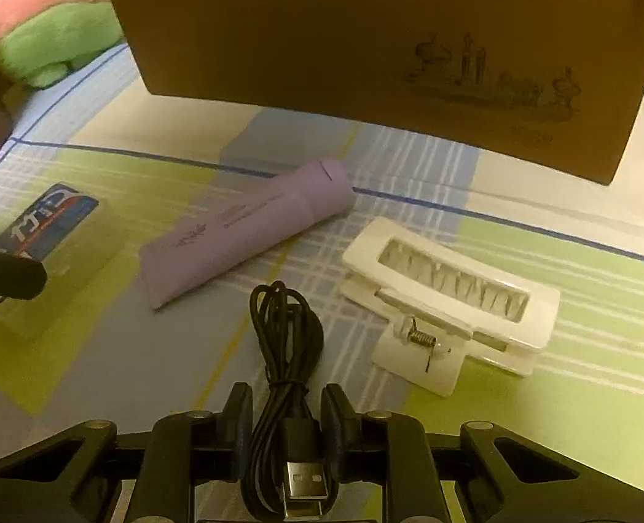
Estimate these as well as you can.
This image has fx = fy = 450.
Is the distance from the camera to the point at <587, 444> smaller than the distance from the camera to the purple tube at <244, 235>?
Yes
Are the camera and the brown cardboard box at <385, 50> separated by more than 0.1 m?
Yes
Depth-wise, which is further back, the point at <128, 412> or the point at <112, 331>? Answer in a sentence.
The point at <112, 331> is deeper.
